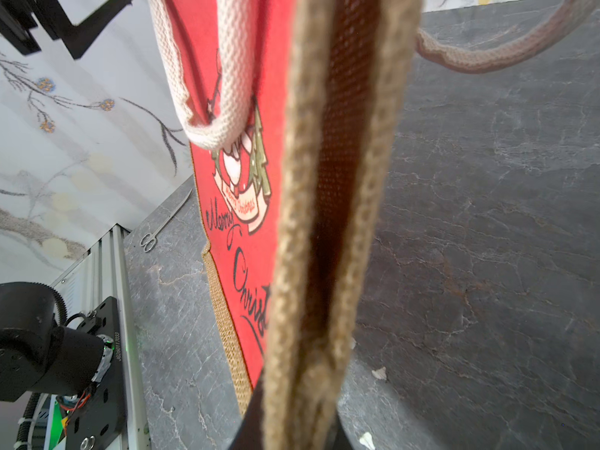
camera range to the rail at (118, 292): 16.1 inches.
pixel (480, 30) depth from viewpoint: 15.0 inches.
range to pixel (556, 350): 6.6 inches.
depth order pixel (496, 195) vs pixel (164, 50) - farther: Pixel (496, 195).
Euclidean pixel (480, 30)–pixel (52, 198): 31.1 inches.
pixel (60, 223) camera distance: 19.6 inches.
